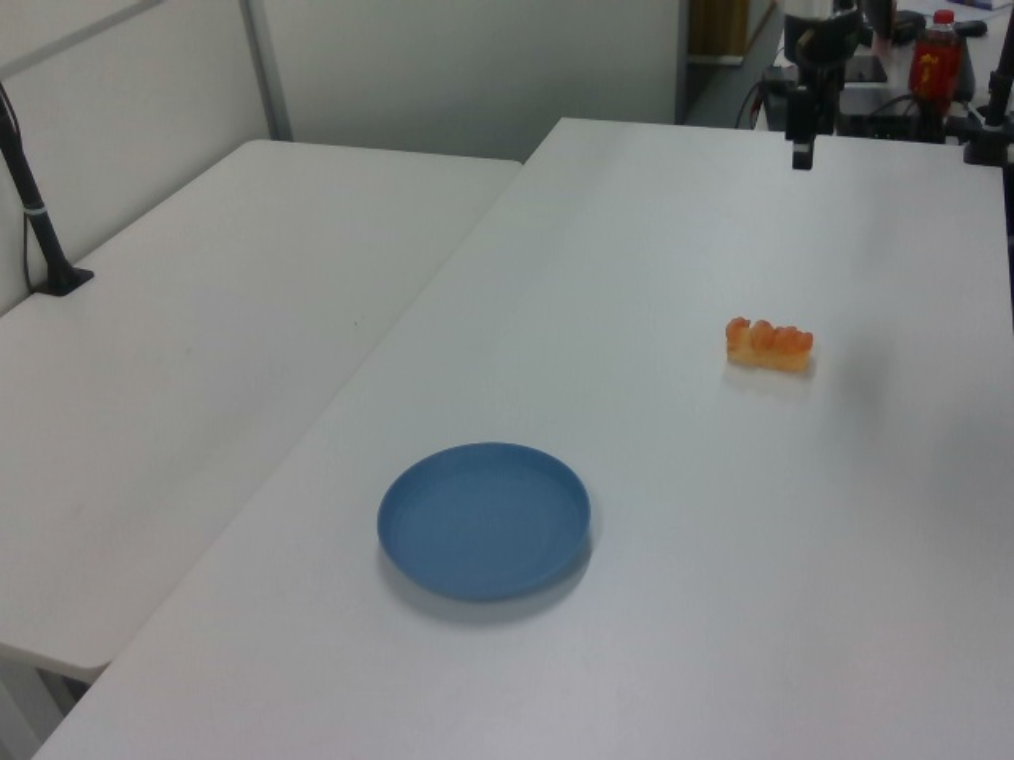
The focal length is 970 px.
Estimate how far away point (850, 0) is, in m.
0.990
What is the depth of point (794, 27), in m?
1.028
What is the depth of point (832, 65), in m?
1.035
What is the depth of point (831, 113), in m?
1.144
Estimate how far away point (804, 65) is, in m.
1.043
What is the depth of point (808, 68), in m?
1.042
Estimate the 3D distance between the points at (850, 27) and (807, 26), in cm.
4.4
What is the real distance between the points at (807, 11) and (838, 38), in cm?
4.8
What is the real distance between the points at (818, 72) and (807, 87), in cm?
2.1
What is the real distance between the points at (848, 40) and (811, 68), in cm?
4.5
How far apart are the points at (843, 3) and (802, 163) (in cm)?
17.6
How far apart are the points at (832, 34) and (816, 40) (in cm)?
1.7
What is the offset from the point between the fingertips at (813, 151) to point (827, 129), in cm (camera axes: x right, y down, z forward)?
2.4, -3.2, 2.1
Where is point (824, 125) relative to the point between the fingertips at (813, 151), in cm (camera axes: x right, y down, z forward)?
2.0, -3.5, 2.0
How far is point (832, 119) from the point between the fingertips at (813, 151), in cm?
4.9
